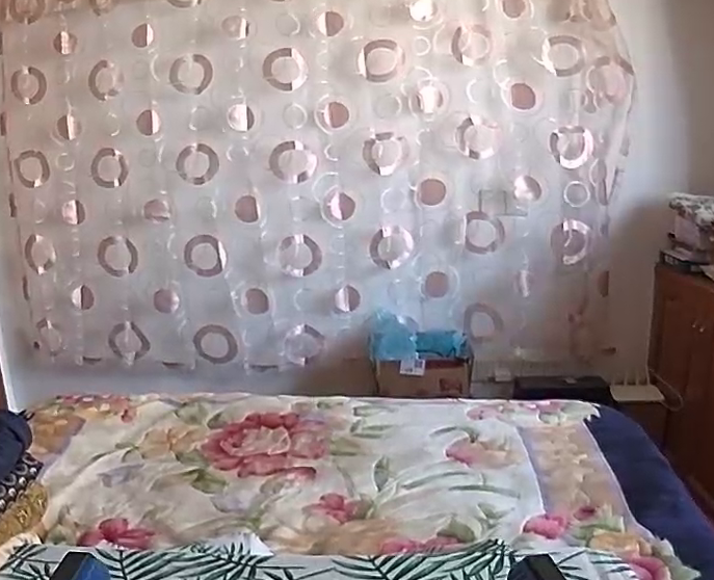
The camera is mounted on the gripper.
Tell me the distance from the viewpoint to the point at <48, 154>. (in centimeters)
roughly 211.3 cm

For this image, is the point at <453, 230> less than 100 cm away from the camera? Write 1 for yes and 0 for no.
0

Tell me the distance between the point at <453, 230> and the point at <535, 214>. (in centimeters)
roughly 28.1 cm

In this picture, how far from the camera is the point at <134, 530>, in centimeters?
roughly 96.9 cm

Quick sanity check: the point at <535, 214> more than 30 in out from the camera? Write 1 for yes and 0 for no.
1

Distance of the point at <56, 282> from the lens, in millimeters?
roughly 2197 mm

